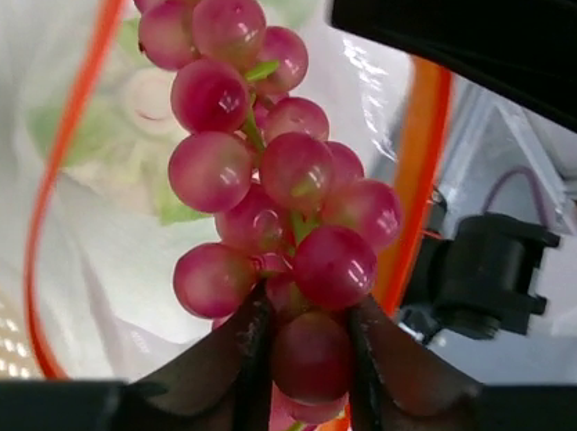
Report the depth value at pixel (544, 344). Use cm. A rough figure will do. Measured from the camera, pixel (544, 344) is 69 cm away.
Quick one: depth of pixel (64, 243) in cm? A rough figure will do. The distance from the camera to pixel (64, 243) is 32 cm.
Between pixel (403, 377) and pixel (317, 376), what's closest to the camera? Between pixel (403, 377) and pixel (317, 376), the one that comes first in depth is pixel (403, 377).
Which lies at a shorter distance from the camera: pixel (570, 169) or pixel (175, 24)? From the camera's viewpoint, the closer of pixel (570, 169) and pixel (175, 24) is pixel (175, 24).
